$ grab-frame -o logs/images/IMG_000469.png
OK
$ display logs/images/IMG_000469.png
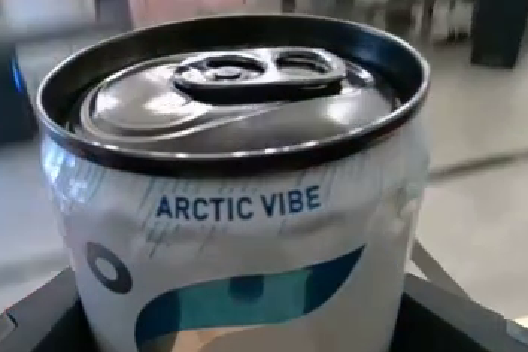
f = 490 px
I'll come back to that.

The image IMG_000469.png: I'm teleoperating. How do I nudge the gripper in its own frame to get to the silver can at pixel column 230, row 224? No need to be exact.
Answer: Shift 1 centimetre to the left, 3 centimetres up and 4 centimetres back.
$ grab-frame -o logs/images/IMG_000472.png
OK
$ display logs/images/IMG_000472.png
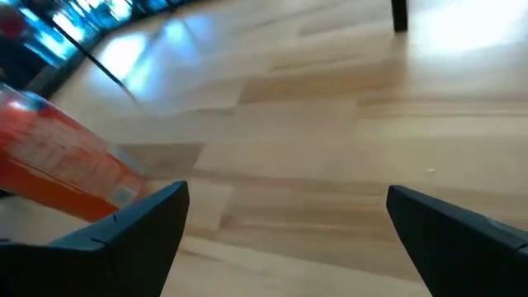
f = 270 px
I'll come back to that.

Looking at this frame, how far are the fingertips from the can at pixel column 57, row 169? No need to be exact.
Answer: About 17 centimetres from the can at pixel column 57, row 169.
